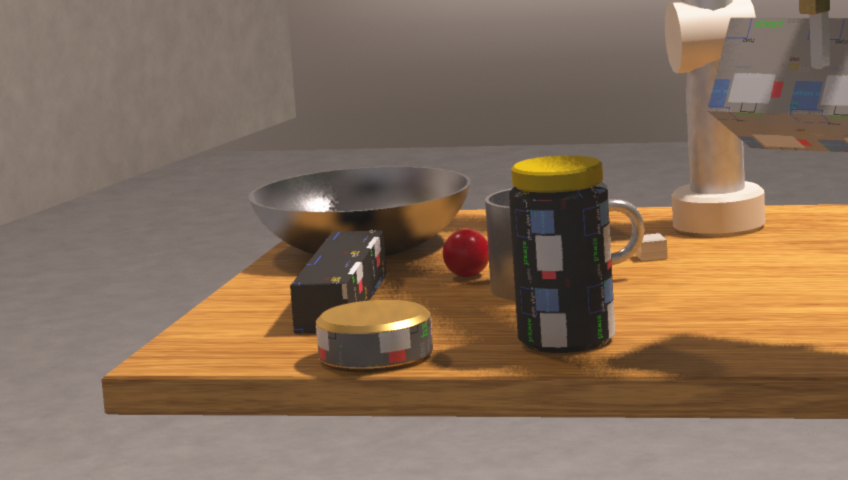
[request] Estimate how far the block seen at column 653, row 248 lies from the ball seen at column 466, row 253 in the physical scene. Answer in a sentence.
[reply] It comes to 0.5 ft.
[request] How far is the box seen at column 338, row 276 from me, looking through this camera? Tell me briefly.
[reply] About 6.6 ft from the camera.
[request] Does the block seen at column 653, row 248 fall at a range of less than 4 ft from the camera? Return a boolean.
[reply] false
